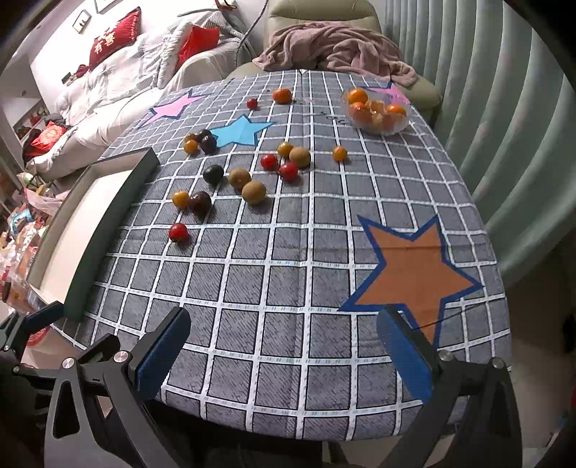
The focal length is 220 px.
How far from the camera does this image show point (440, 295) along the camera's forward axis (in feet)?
0.554

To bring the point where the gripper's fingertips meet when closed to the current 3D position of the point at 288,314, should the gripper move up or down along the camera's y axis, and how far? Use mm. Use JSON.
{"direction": "down", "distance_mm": 20}

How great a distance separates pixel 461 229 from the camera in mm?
201

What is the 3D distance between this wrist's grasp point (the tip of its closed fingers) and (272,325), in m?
0.055

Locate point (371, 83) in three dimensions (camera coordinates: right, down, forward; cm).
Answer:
(24.5, -44.8, 45.3)

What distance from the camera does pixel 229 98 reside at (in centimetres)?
44.0

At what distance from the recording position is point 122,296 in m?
0.198

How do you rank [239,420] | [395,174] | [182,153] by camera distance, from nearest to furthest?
[239,420] → [395,174] → [182,153]

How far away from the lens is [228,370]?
0.512 feet

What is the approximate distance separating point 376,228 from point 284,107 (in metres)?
0.314

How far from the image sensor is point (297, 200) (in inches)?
9.51

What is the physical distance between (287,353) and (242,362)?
0.038 m

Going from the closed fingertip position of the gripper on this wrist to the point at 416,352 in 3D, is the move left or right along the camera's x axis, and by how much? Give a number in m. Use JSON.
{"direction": "right", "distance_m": 0.048}

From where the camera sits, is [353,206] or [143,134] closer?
[353,206]

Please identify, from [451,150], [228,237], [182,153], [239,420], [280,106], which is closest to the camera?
[239,420]

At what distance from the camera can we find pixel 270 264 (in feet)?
0.668

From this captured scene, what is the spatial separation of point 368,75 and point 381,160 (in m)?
0.712

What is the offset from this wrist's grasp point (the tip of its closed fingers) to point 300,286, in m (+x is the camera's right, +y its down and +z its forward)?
(0.014, -0.002, 0.061)

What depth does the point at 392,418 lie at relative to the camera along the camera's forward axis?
0.390 feet

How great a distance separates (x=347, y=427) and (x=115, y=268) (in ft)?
0.971

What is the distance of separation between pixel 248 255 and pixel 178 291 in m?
0.079

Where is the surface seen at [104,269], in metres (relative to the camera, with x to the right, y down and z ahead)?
(-0.231, 0.030, 0.218)

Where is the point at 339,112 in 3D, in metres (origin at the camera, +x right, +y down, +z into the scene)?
(0.107, -0.255, 0.356)

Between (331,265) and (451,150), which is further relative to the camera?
(451,150)

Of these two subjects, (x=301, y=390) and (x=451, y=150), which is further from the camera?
(x=451, y=150)

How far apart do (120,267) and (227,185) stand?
0.564 ft

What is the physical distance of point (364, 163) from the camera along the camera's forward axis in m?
0.270
